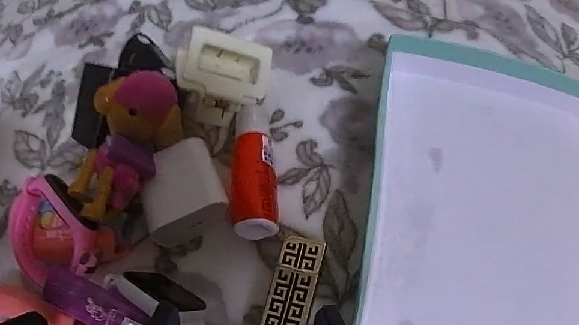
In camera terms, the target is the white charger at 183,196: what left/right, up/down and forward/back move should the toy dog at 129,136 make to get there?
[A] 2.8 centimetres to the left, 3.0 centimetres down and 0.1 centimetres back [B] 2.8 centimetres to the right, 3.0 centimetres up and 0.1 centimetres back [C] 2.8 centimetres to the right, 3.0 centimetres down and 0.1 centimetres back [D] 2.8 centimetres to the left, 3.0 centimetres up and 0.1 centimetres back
C
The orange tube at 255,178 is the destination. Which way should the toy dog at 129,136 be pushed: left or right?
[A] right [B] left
A
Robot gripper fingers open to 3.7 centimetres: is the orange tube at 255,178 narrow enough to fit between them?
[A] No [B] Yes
B
